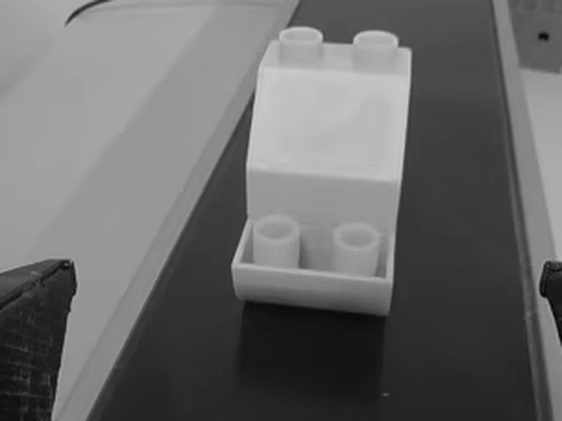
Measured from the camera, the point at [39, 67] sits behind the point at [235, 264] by 320 mm.
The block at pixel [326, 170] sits 141 mm from the camera.
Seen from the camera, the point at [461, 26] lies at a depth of 278 mm.
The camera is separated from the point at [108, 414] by 125 mm.
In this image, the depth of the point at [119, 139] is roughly 377 mm.
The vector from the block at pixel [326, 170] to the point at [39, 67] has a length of 370 mm.
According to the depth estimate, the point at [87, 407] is 127 mm from the camera.
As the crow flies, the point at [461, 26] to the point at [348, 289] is 169 mm.
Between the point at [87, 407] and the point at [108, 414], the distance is 5 mm.
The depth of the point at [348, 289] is 142 mm.
